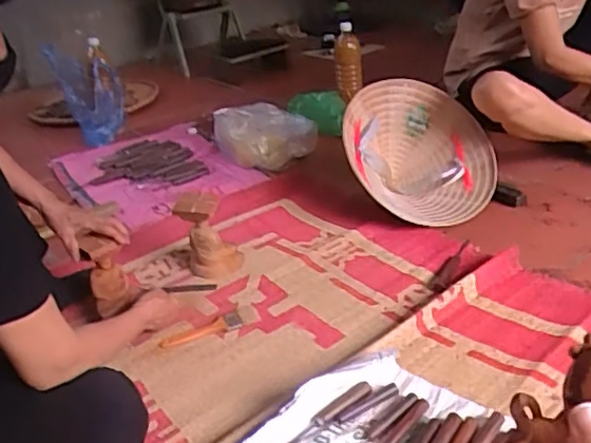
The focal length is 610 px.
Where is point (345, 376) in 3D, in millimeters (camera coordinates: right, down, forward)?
(78, 239, 948)

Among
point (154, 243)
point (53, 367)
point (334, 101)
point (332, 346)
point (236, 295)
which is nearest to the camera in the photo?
point (53, 367)

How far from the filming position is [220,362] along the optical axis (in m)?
1.045

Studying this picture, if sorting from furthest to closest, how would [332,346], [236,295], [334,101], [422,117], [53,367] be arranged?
[334,101] > [422,117] > [236,295] > [332,346] > [53,367]

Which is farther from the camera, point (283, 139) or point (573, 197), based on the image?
point (283, 139)

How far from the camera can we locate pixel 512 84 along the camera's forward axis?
130.3 cm

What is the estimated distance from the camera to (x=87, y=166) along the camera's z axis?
173.1 centimetres

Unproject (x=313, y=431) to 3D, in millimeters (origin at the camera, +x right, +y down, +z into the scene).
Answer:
(27, 307, 894)

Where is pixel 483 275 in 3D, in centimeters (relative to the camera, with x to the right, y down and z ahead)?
(36.4, 10.5, 118.6)

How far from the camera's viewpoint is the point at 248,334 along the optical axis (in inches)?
43.00

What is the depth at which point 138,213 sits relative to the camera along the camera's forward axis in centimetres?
153.1

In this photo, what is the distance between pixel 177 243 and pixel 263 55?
3.782 feet

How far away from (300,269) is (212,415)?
417mm

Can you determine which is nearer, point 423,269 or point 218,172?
point 423,269

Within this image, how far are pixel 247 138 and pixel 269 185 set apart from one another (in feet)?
0.437

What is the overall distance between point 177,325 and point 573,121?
3.290ft

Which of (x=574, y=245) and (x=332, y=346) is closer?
(x=332, y=346)

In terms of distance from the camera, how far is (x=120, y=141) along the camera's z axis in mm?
1843

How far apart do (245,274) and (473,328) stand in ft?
1.486

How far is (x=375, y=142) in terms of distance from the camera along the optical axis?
1.504 metres

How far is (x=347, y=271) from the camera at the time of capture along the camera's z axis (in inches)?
49.28

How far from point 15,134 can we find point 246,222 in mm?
851

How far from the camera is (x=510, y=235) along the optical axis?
4.360 ft
